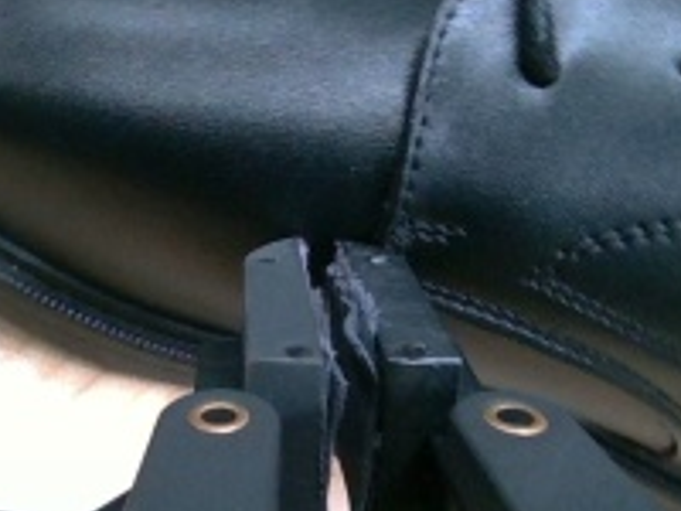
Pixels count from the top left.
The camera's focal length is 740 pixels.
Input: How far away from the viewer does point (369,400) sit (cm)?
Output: 8.3 centimetres
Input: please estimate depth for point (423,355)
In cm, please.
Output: 8.0 centimetres
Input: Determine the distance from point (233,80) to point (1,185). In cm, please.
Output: 4.3 centimetres
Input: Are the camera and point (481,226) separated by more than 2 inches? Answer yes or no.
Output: yes
